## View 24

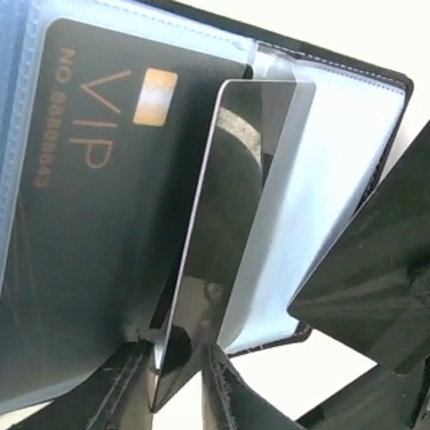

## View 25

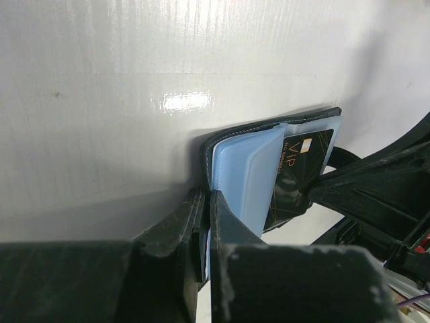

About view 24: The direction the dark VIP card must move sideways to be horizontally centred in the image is right.
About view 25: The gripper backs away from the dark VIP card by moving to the left.
